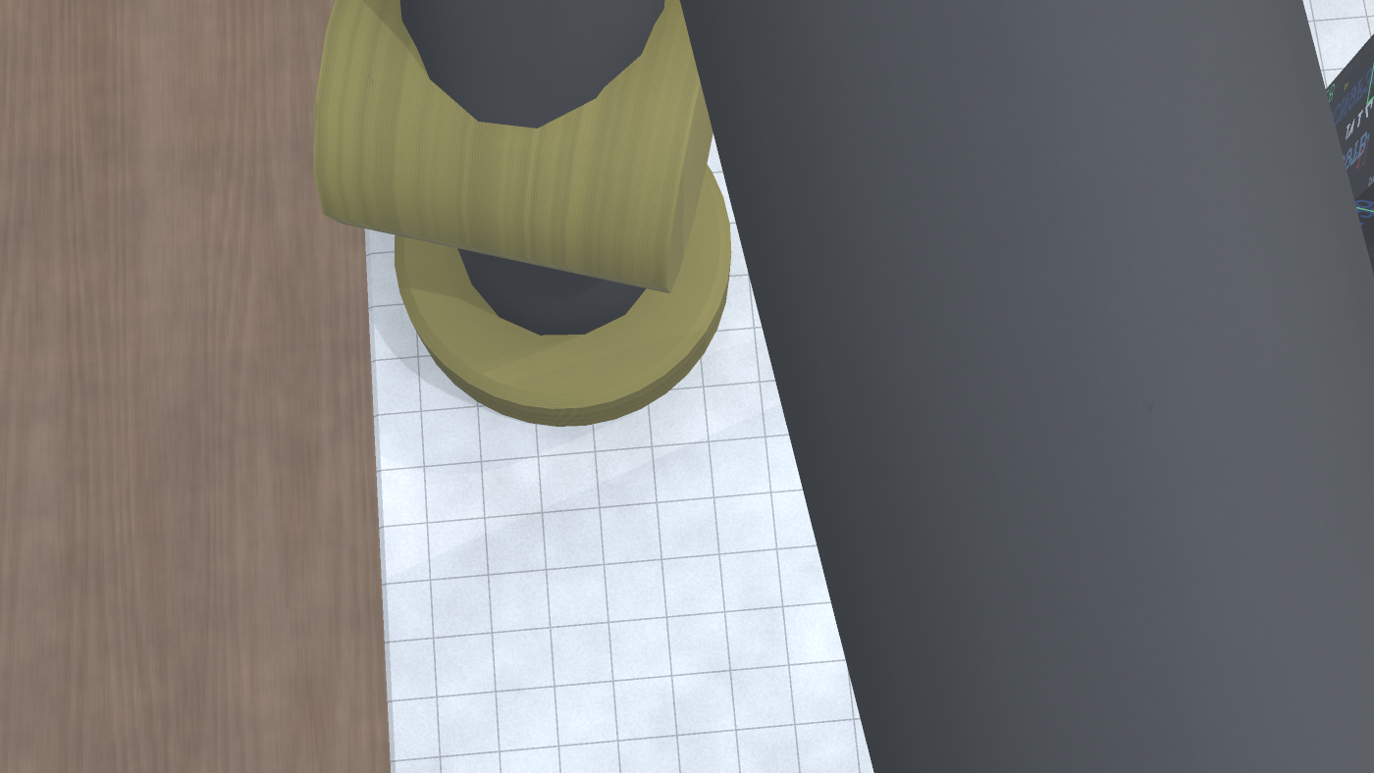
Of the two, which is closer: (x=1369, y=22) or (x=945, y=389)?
(x=945, y=389)

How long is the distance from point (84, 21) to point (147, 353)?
0.326 metres

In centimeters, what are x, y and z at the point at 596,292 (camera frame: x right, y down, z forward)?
(-2.9, -3.0, 56.0)

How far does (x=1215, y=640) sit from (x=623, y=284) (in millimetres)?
406

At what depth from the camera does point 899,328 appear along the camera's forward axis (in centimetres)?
18.0

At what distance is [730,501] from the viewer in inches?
24.33

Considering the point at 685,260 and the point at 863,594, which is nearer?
the point at 863,594

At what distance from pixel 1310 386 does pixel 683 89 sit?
0.284 m

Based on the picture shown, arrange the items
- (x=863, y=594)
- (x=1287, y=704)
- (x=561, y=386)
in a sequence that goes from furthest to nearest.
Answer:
1. (x=561, y=386)
2. (x=863, y=594)
3. (x=1287, y=704)

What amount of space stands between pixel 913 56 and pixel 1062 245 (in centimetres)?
2.4

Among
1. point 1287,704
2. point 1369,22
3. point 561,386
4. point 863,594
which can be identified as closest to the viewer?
point 1287,704

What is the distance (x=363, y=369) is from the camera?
1.549 m

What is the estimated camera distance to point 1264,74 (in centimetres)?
18.0

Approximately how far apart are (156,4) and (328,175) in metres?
1.270

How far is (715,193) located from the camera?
0.610 metres

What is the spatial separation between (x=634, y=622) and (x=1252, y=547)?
0.446m

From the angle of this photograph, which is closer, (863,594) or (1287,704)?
(1287,704)

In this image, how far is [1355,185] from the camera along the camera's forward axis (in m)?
0.483

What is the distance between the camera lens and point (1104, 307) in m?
0.172

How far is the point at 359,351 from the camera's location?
5.093 feet

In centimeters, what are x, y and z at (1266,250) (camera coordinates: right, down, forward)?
(5.8, -1.4, 17.6)

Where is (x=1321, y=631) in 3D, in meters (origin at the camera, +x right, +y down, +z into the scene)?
(0.062, 0.024, 0.173)

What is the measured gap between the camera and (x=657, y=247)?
1.507ft
